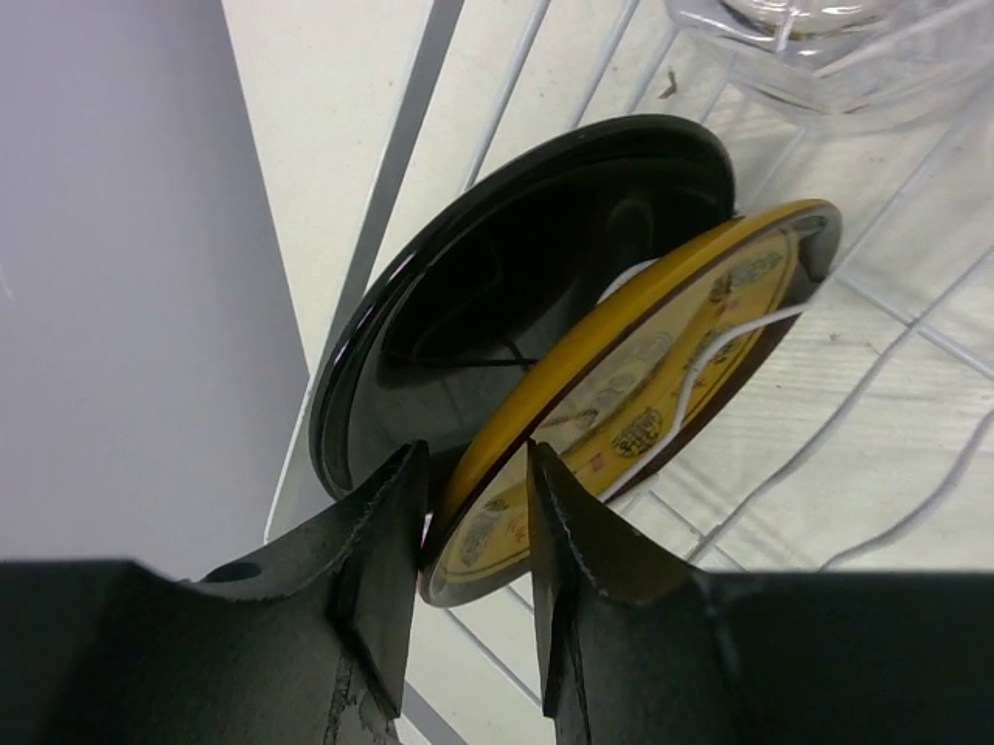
1. Estimate the straight-line distance from the gripper tips to the yellow plate near 598,399. Tell me briefly.
roughly 1.9 inches
2. Please estimate the fingertips' distance from the black plate near 587,208. Tell me briefly.
Around 2.9 inches, I'd say.
